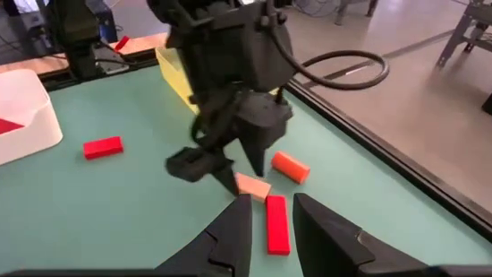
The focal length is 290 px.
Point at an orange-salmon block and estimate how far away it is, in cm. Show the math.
Location: (285, 164)
Edges: (273, 157), (307, 177)
Span in the image = sqrt((307 - 273)**2 + (177 - 157)**2) = 39 px
True span ~ 6.6 cm
Distance = focal length * true span / span in the image = 290 * 6.6 / 39 = 49.1 cm
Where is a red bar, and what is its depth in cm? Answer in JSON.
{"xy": [275, 203], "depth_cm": 43.8}
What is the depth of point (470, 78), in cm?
267.2
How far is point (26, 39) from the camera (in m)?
2.180
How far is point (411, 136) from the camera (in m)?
2.040
